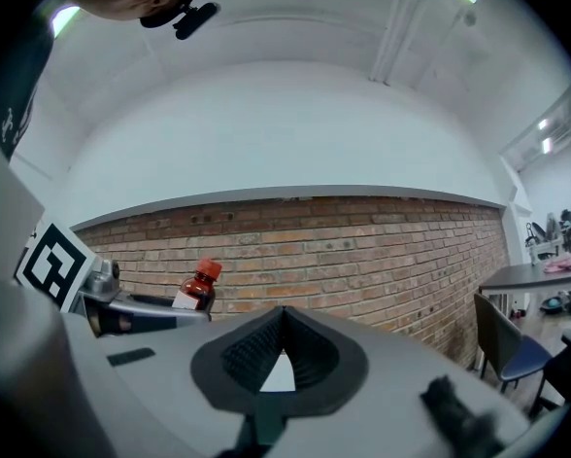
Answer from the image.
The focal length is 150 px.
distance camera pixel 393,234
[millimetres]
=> 671
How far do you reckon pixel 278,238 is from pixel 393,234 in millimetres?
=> 601
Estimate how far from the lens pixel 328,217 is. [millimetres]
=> 687
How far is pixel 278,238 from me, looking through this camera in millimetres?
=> 652
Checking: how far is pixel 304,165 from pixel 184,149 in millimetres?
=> 645
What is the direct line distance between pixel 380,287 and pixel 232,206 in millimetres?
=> 808
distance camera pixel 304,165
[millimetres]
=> 605
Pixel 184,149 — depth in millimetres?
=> 644
